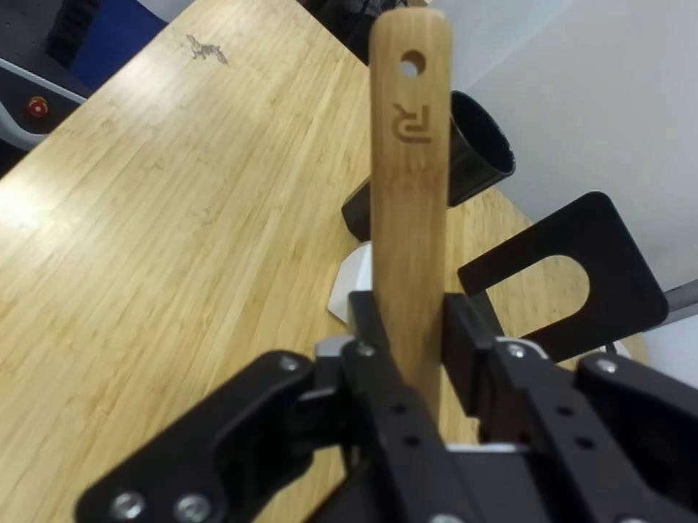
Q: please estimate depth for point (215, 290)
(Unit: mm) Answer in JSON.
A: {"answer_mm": 332}
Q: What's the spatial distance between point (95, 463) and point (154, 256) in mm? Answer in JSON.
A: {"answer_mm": 121}
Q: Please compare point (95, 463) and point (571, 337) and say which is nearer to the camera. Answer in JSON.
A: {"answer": "point (95, 463)"}
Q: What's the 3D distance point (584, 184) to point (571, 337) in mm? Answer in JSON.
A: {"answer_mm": 453}
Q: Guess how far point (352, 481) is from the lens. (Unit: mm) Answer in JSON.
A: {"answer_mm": 89}
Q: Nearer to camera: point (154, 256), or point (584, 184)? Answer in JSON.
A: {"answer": "point (154, 256)"}
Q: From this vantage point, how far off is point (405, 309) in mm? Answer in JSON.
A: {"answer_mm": 162}
